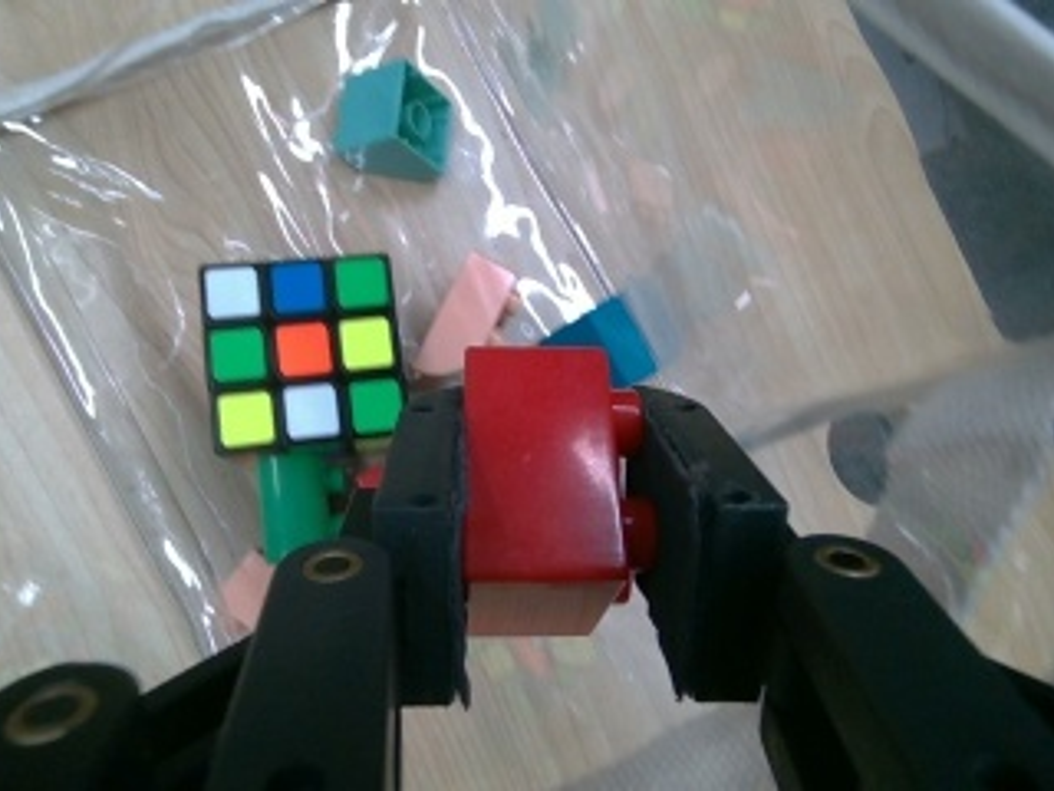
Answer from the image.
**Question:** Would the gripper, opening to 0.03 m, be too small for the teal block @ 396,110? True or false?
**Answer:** True.

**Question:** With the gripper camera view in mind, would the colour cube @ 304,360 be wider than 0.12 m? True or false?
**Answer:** False.

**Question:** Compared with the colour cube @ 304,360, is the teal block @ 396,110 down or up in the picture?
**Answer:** Up.

